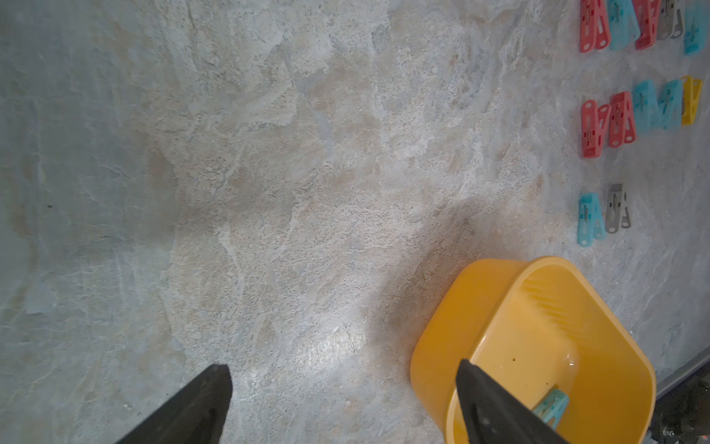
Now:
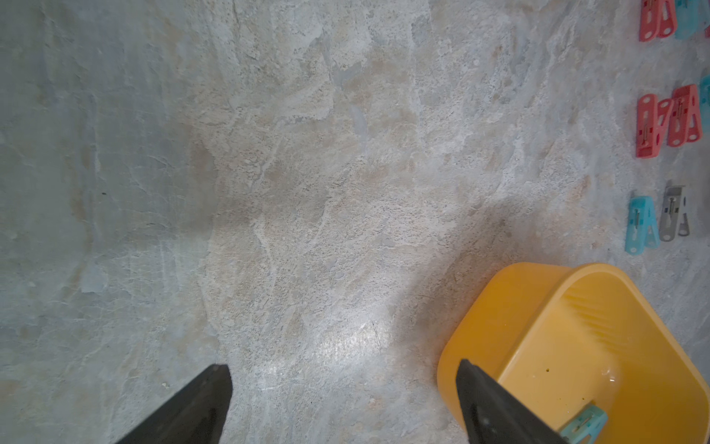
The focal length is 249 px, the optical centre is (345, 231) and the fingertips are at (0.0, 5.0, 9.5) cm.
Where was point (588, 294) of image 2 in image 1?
[544, 285]
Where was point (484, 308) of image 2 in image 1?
[451, 304]
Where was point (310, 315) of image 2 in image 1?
[281, 322]
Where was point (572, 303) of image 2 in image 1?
[532, 295]
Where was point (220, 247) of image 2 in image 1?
[182, 258]
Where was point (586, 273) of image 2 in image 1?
[538, 266]
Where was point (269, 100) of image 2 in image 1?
[230, 106]
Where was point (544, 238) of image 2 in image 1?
[505, 235]
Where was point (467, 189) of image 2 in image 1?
[431, 190]
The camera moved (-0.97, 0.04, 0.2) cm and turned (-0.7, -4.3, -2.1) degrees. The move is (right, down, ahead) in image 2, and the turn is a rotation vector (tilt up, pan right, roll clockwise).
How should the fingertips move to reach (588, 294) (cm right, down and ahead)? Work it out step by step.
Same point in image 1: (544, 285)
Lens distortion: small
Without the rotation = (544, 285) rotated by (0.7, 4.3, 2.1) degrees = (574, 293)
Disparity in x = 574 - 588 = -14 px
Pixels from centre = 574 - 345 = 229 px
Depth = (focal length * move right - pixels from centre * move ahead) / disparity = (249 * (-0.97) - 229 * 0.2) / (-14) = (-241.53 - 45.8) / (-14) = -287.33 / (-14) = 20.5 cm
Right of the camera ~ 20.1 cm
Down from the camera ~ 4.8 cm
From the fingertips = (right, down, depth) - fingertips = (20.1, 4.8, 20.5) - (0.0, 5.0, 9.5) = (20.1, -0.2, 11.0) cm
Between the fingers? no
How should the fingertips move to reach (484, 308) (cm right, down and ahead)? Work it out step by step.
Same point in image 1: (451, 304)
Lens distortion: small
Without the rotation = (451, 304) rotated by (0.7, 4.3, 2.1) degrees = (471, 308)
Disparity in x = 471 - 484 = -13 px
Pixels from centre = 471 - 345 = 126 px
Depth = (focal length * move right - pixels from centre * move ahead) / disparity = (249 * (-0.97) - 126 * 0.2) / (-13) = (-241.53 - 25.2) / (-13) = -266.73 / (-13) = 20.5 cm
Right of the camera ~ 11.5 cm
Down from the camera ~ 5.9 cm
From the fingertips = (right, down, depth) - fingertips = (11.5, 5.9, 20.5) - (0.0, 5.0, 9.5) = (11.5, 0.9, 11.0) cm
Between the fingers? no
